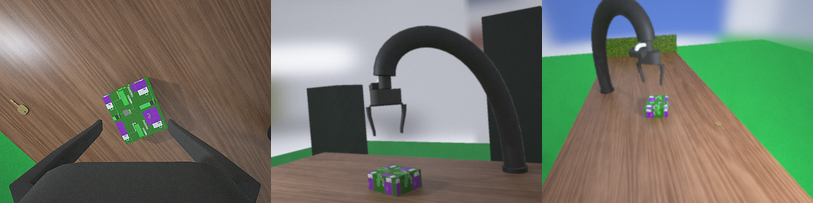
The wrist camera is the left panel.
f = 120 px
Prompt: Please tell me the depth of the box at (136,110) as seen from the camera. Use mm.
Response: 280

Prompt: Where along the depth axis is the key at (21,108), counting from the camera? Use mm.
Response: 340

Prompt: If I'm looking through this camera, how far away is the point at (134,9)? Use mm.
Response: 281

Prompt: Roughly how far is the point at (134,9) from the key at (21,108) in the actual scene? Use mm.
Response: 410

